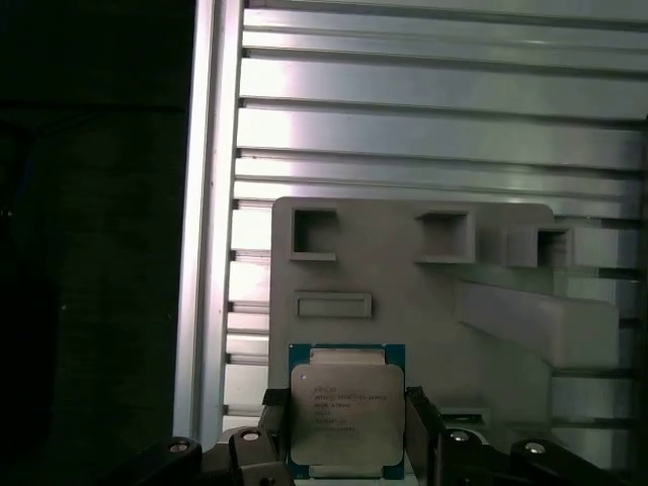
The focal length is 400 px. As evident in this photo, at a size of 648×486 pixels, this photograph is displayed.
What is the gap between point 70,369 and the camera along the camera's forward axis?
112.3 centimetres

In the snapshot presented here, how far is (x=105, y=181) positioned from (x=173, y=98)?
1.007 feet

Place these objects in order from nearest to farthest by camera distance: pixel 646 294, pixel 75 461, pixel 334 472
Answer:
pixel 334 472
pixel 646 294
pixel 75 461

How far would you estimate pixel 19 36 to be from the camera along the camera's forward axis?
3.738 feet

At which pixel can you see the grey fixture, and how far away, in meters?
(405, 267), 0.306 meters

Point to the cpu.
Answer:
(344, 410)

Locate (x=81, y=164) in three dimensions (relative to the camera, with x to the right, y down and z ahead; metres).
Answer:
(-0.689, -0.237, 1.141)

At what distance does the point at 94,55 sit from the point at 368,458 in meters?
1.352

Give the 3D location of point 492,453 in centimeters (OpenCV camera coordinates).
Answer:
(4.7, 5.7, 11.1)

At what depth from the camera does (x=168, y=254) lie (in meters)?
1.142

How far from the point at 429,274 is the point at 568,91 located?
0.186 m

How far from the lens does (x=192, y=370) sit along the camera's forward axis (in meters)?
0.308

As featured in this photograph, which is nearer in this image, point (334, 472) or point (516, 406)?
point (334, 472)

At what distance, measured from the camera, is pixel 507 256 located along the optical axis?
0.990 ft

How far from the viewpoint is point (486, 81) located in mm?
317

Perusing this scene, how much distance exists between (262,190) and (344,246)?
0.077m

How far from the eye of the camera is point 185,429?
30.6 cm

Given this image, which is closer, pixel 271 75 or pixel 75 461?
pixel 271 75

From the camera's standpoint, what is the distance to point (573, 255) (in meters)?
0.270
